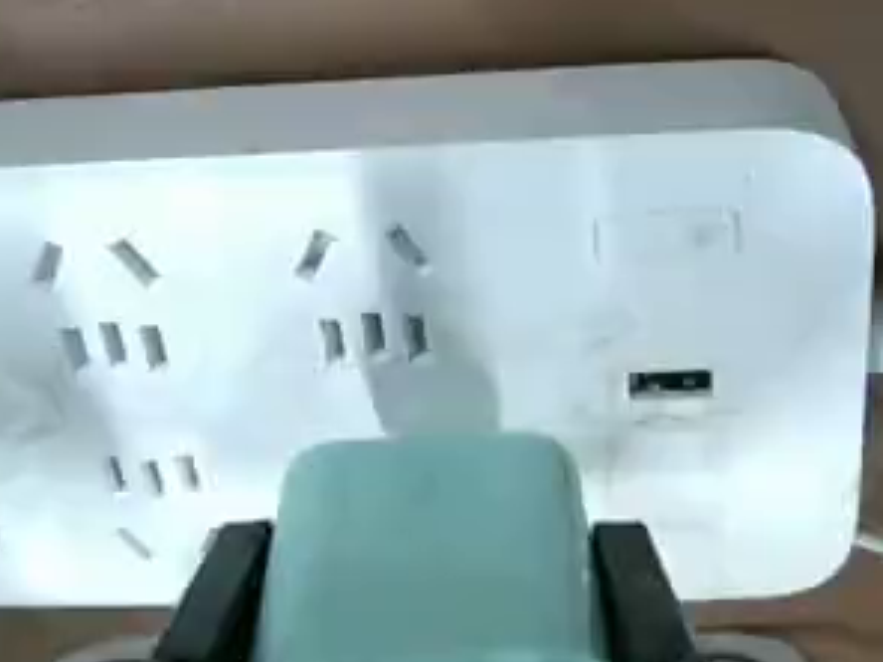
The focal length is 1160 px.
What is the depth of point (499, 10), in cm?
17.9
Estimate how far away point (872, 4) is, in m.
0.18
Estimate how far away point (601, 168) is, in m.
0.16
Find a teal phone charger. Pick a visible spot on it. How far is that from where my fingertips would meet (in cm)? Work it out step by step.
Where the fingertips would meet: at (444, 567), depth ≈ 15.6 cm
Teal phone charger: at (425, 618), depth ≈ 12.5 cm
Ahead = object depth - fingertip depth = 12.5 - 15.6 = -3.1 cm
Right of the fingertips ≈ 0.0 cm
Down from the fingertips ≈ -0.5 cm
Straight-line distance = √(ahead² + right² + down²) = √((-3.1)² + 0.0² + (-0.5)²) = 3.1 cm
